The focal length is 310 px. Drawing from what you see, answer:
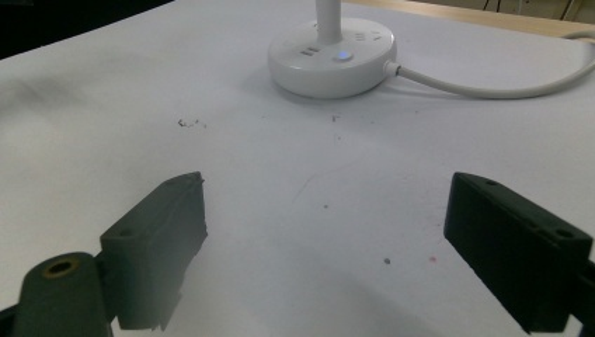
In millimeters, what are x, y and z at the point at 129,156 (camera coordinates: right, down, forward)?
(-131, -9, 238)

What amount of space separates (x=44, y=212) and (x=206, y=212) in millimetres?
116

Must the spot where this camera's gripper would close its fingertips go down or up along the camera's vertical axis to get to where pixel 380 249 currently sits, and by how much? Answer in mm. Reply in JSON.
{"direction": "down", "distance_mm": 35}

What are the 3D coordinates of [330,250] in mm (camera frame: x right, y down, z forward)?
(18, 43, 160)

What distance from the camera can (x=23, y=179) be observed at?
0.234m

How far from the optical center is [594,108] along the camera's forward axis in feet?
0.703

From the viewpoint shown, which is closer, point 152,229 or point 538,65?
point 152,229

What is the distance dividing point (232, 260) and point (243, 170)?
68 millimetres

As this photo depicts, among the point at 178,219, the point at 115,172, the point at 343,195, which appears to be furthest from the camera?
the point at 115,172

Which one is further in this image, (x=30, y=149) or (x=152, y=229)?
(x=30, y=149)

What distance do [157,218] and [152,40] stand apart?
0.432 m

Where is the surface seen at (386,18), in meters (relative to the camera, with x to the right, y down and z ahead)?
(0.110, -0.183, 0.373)

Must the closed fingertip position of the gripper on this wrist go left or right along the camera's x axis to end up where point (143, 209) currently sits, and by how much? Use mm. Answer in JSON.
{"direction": "left", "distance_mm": 46}

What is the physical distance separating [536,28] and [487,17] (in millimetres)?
62

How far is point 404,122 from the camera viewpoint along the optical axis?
22.8 cm

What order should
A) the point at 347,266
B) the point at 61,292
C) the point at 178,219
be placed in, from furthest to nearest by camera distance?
the point at 347,266
the point at 178,219
the point at 61,292

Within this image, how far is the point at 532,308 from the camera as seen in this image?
0.222ft

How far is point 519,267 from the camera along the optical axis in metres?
0.071

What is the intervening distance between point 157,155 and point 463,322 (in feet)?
0.726

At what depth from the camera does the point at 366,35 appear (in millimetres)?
274

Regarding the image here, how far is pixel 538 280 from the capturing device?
0.217 ft

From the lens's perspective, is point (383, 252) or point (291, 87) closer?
point (383, 252)

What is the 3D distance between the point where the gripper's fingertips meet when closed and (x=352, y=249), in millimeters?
62

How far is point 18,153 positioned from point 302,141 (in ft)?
0.801

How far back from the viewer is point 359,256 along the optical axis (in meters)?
0.156

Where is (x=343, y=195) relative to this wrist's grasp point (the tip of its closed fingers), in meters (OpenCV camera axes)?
(0.019, 0.010, 0.073)

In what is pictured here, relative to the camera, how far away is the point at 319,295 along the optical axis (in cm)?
14.5
